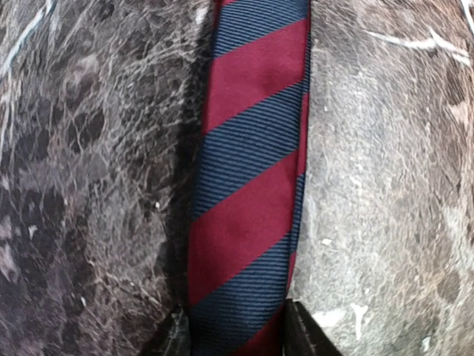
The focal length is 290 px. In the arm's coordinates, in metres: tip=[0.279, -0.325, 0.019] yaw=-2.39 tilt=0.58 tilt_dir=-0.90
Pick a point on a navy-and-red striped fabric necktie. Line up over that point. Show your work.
Navy-and-red striped fabric necktie: pixel (252, 157)
Spot straight below the gripper: (238, 316)
Offset right in the picture ~ 0.005 m
Offset up in the picture ~ 0.055 m
Picture right, in the arm's axes = (cos(yaw), sin(yaw)) = (cos(-2.39), sin(-2.39)) = (-0.731, -0.683)
Picture up, in the arm's axes = (-sin(yaw), cos(yaw)) = (0.683, -0.731)
Move = offset right * picture right + offset up * picture up = 0.005 * (-0.731, -0.683) + 0.055 * (0.683, -0.731) = (0.034, -0.044) m
Goal = tip + move = (0.279, -0.325) + (0.034, -0.044) = (0.313, -0.369) m
Length of the move = sqrt(0.034**2 + (-0.044)**2) = 0.056 m
Lined up already (within 0.02 m)? 0.056 >= 0.02, so no
